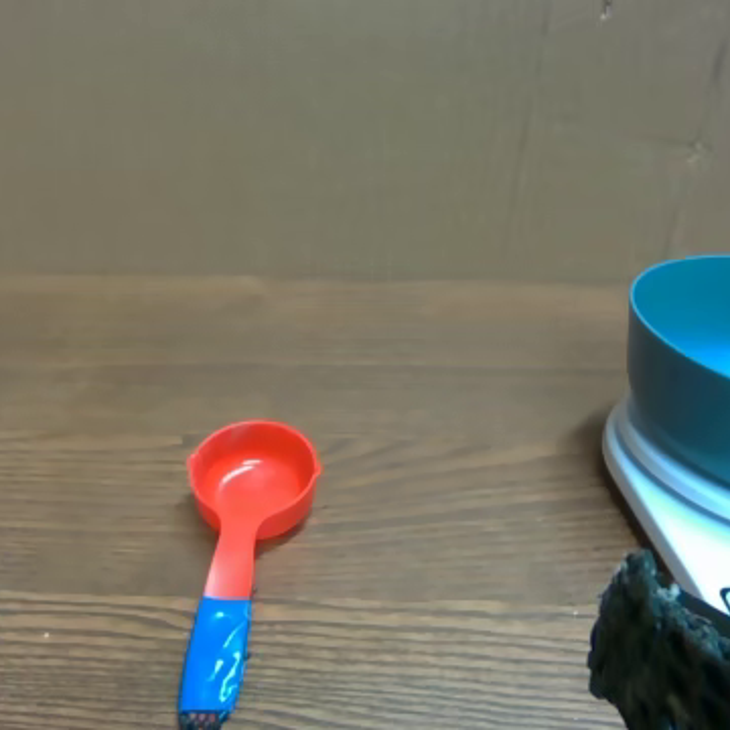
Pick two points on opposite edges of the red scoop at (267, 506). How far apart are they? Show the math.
Actual span ≈ 5.2 cm
Edges: (203, 515), (311, 500)
Apparent span = sqrt((311 - 203)^2 + (515 - 500)^2) = 109 px
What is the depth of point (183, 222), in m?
0.588
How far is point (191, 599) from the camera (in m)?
0.296
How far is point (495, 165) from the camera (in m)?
0.558
